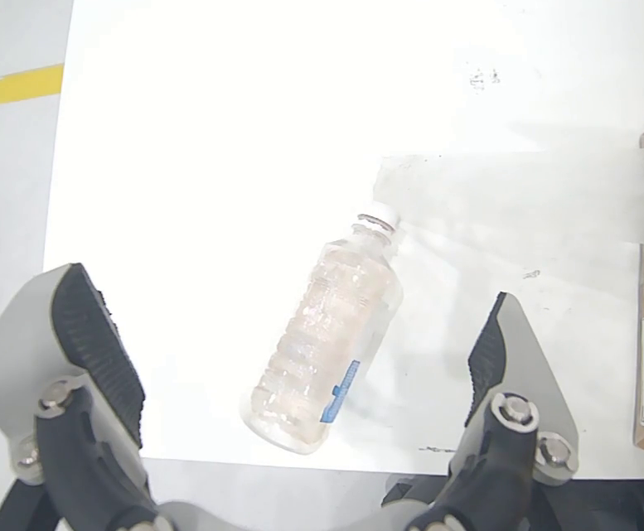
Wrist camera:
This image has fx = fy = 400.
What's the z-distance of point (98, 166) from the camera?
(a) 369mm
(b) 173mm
a
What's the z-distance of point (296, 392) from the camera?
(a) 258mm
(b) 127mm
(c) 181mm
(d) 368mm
a
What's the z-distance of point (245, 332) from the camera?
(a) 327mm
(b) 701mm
a
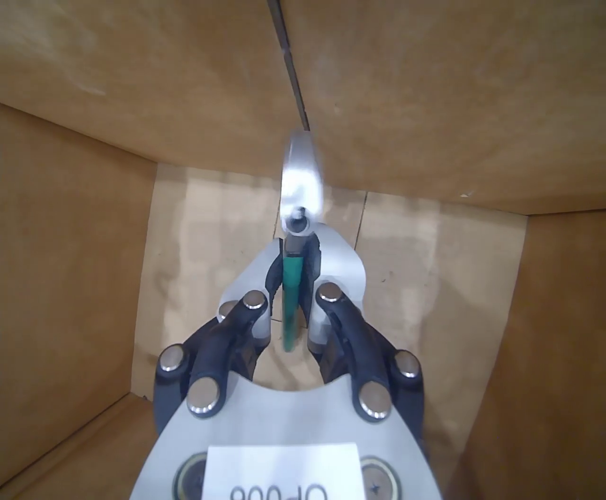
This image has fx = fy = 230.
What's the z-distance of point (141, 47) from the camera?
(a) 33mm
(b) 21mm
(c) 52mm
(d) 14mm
c
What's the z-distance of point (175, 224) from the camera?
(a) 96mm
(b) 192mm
b
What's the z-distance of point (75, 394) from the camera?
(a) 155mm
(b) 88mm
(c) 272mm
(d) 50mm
a
